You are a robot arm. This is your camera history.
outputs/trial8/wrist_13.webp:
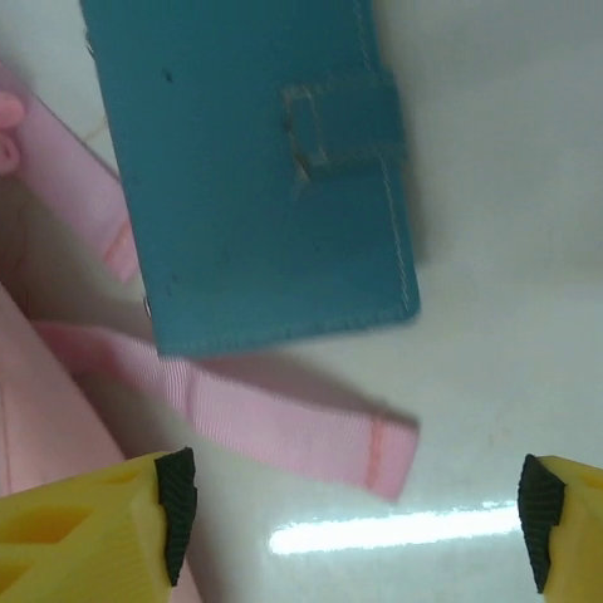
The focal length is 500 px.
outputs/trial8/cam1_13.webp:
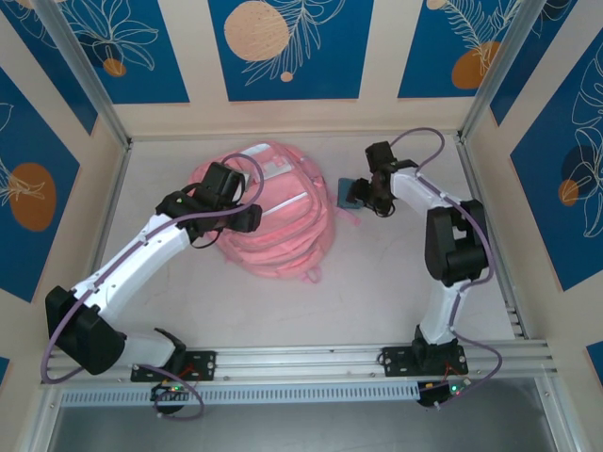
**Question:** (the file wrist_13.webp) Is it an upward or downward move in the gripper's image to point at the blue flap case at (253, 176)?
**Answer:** Up

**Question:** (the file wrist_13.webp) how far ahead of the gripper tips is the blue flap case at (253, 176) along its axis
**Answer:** 6.4 centimeters

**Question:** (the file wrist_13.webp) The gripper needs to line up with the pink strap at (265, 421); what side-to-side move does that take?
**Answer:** Left: 3.0 centimeters

